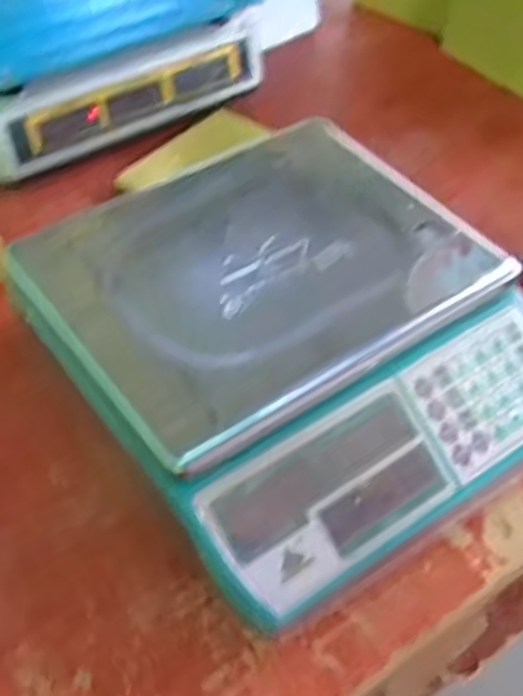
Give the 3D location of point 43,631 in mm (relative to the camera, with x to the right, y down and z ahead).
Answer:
(-135, 176, 454)

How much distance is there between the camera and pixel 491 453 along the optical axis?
51.9 cm

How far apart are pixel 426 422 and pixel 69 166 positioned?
46.9cm

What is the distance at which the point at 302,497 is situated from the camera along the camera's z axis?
0.46 m

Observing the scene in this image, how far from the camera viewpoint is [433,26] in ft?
3.08

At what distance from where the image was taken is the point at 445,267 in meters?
0.54

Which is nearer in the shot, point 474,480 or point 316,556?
point 316,556

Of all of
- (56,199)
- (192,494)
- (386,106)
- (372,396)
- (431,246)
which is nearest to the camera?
(192,494)

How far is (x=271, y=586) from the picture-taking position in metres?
0.44

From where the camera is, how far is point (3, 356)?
1.957 ft

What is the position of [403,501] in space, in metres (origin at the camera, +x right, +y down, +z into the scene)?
(0.091, 0.099, 0.486)

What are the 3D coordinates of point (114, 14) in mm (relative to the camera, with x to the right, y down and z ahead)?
(-155, -349, 813)

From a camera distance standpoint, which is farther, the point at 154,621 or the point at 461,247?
the point at 461,247

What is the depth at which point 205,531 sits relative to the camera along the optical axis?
43.6 centimetres

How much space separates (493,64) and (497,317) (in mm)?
480

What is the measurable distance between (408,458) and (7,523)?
0.27m

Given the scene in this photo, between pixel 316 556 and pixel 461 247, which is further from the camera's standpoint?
pixel 461 247

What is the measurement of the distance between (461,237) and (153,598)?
33.1 cm

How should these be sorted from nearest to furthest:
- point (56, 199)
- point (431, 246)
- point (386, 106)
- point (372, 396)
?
point (372, 396), point (431, 246), point (56, 199), point (386, 106)

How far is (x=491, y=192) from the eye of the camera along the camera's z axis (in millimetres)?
774

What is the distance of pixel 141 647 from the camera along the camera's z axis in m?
0.46

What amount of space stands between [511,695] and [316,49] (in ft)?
3.56
